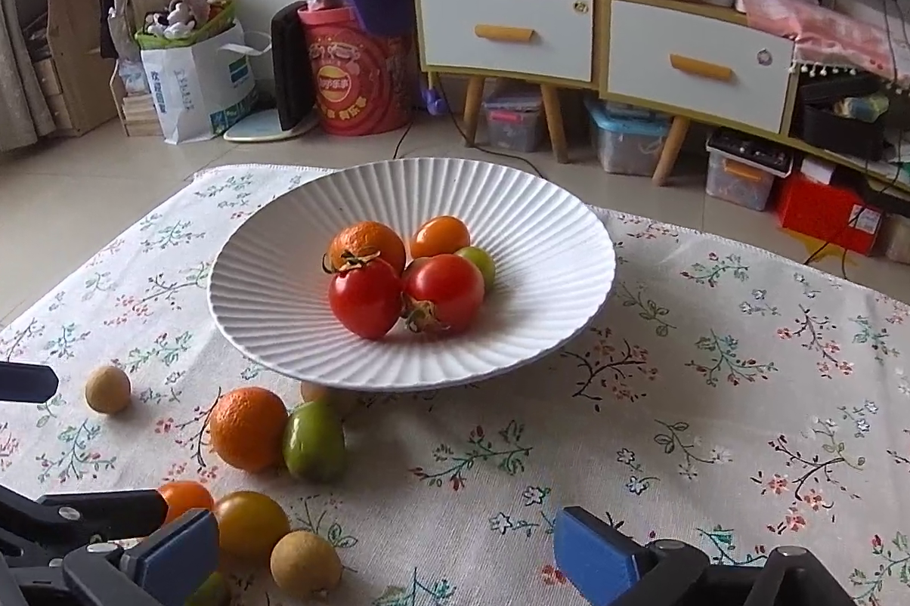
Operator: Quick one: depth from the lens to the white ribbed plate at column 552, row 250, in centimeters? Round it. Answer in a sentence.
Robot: The white ribbed plate at column 552, row 250 lies at roughly 29cm from the camera.
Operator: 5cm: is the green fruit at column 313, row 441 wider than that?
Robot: no
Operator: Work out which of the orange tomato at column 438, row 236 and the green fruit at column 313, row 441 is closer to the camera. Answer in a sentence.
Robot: Measured from the camera, the closer of the orange tomato at column 438, row 236 and the green fruit at column 313, row 441 is the green fruit.
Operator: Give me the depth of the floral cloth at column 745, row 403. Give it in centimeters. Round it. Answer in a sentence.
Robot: The floral cloth at column 745, row 403 sits 24cm from the camera.
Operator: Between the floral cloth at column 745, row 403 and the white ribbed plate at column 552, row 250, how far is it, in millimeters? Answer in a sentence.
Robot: From the white ribbed plate at column 552, row 250 to the floral cloth at column 745, row 403 it is 130mm.
